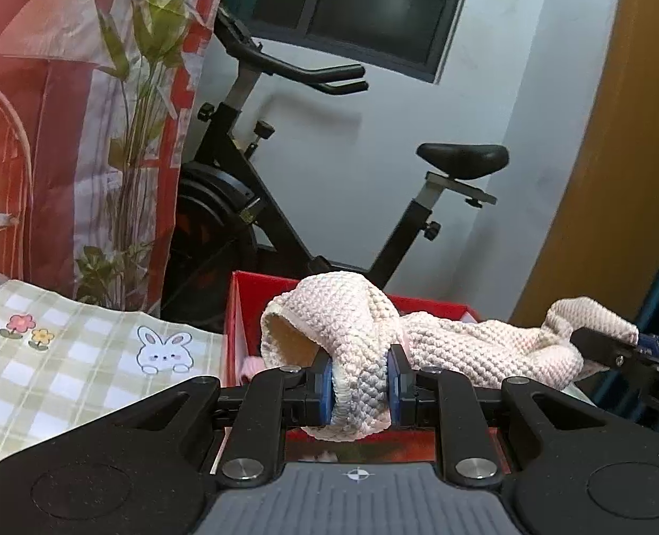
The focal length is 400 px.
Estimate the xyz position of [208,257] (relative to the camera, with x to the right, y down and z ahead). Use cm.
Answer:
(-34.8, -2.8, 110.6)

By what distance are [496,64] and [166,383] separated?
1290 mm

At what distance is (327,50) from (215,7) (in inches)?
21.45

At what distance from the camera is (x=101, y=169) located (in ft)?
2.047

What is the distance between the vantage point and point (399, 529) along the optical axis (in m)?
0.047

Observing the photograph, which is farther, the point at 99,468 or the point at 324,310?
the point at 324,310

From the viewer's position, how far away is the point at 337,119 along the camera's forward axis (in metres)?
1.234

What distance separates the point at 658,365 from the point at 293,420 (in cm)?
18.7

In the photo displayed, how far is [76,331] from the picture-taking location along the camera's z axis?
0.422 metres

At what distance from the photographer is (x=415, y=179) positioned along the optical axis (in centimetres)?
127.7

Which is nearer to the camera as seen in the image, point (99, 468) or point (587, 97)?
point (99, 468)

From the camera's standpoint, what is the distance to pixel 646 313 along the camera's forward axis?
691mm

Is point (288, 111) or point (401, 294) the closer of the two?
point (288, 111)

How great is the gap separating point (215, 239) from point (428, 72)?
2.944 feet

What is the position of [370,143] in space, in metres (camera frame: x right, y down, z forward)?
(0.131, -0.405, 1.251)

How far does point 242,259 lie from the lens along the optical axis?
1116 millimetres

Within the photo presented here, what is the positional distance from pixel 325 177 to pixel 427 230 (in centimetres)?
42.2

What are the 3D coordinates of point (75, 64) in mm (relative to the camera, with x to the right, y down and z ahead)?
(-387, -295, 444)

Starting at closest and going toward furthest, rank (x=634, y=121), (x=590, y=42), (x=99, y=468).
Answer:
(x=99, y=468) < (x=634, y=121) < (x=590, y=42)

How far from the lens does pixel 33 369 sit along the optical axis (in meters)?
0.337

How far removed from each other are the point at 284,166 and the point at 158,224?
524mm

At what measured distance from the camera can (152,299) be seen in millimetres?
996

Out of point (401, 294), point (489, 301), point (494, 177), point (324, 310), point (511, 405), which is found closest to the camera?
point (511, 405)
